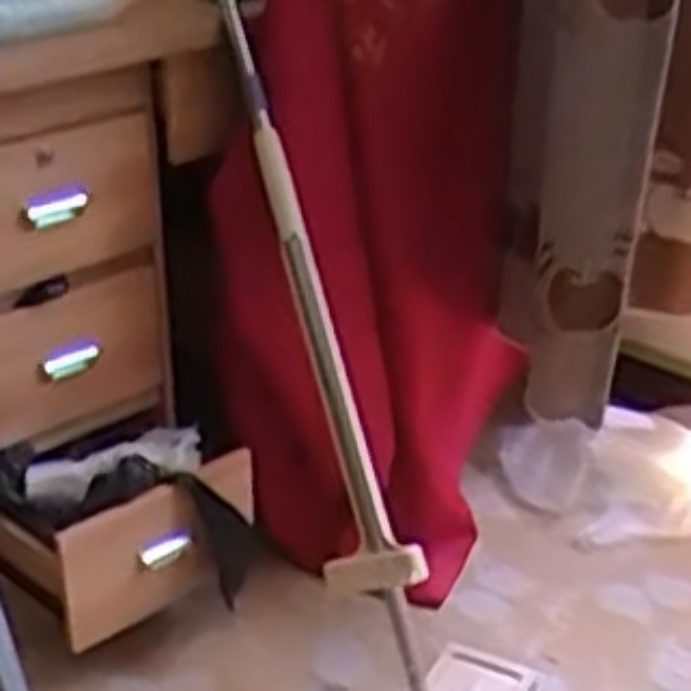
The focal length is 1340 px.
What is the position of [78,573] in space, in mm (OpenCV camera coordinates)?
(-291, 248, 1439)

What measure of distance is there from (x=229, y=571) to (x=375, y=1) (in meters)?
0.65

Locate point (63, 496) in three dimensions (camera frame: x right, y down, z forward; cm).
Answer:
(-30.9, 16.5, 145.3)

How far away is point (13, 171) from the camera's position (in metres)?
1.38

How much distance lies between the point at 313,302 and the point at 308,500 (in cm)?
23.1

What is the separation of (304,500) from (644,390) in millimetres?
690

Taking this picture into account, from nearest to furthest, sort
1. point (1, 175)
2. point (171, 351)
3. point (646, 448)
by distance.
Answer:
point (1, 175) < point (171, 351) < point (646, 448)

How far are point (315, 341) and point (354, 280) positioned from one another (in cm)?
7.5

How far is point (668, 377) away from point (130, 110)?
90.2 centimetres

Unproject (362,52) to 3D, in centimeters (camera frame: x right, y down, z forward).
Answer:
(1.7, -30.4, 143.3)

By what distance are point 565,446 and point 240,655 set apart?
512mm

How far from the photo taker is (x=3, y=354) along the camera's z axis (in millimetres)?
1444

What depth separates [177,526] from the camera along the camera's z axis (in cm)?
147.8

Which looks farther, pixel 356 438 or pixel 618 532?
pixel 618 532

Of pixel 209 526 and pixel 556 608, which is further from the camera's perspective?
pixel 556 608

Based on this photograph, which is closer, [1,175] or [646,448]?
[1,175]

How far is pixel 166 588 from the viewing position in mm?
1494

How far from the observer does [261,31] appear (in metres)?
1.43

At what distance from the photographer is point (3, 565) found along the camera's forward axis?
4.874ft

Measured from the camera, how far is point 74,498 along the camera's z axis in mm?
1455

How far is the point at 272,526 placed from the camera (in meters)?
1.54

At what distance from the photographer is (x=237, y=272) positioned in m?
1.46

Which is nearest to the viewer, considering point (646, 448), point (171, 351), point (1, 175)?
point (1, 175)
